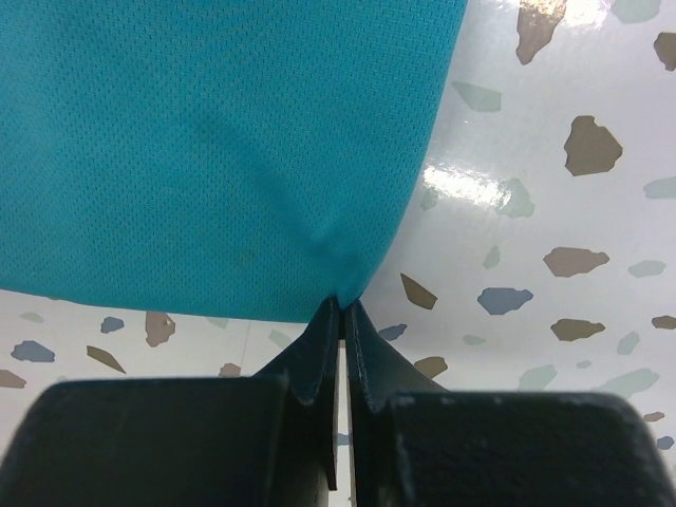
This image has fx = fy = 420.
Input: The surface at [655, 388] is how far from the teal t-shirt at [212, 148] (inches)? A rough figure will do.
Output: 8
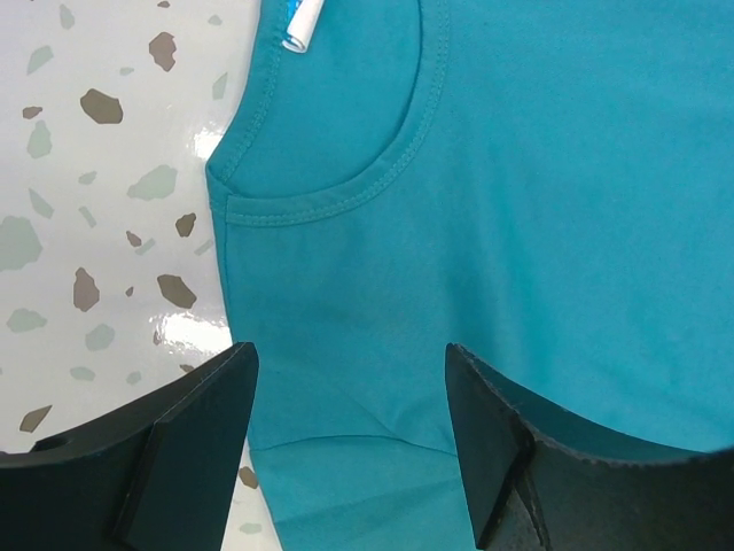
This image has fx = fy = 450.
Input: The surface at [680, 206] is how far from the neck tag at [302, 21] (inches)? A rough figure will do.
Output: 9
